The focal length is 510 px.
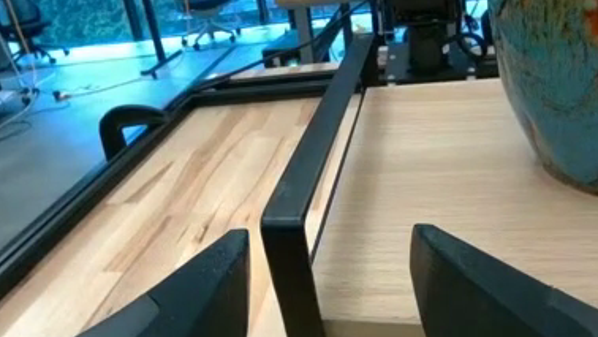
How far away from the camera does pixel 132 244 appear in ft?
1.62

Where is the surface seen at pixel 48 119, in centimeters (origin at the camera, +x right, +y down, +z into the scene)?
(-202.8, -39.6, 404.1)

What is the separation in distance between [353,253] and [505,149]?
9.1 centimetres

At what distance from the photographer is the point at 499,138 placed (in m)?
0.23

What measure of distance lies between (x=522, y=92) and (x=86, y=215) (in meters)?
0.51

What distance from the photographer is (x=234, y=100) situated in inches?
33.87

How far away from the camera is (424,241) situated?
98 mm

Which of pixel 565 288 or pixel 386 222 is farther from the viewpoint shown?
pixel 386 222

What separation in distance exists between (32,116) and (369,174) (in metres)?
4.58

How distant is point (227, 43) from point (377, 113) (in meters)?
4.51

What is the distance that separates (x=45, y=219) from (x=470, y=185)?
0.48 meters

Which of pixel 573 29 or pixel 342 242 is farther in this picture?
pixel 342 242

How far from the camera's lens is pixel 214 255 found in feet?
0.29

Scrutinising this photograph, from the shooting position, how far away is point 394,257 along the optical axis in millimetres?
159

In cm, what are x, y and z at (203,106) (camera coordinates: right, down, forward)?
(-16.4, -10.5, 86.6)

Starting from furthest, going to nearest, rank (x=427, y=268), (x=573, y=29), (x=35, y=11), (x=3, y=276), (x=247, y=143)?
1. (x=35, y=11)
2. (x=247, y=143)
3. (x=3, y=276)
4. (x=573, y=29)
5. (x=427, y=268)

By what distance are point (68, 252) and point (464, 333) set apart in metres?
0.49

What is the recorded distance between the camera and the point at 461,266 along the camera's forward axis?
0.08 meters

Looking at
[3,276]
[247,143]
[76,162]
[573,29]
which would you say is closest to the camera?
[573,29]

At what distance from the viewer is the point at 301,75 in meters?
0.88

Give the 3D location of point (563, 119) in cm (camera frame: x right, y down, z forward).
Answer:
(8.0, -1.5, 15.6)

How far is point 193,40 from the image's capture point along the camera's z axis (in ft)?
15.32
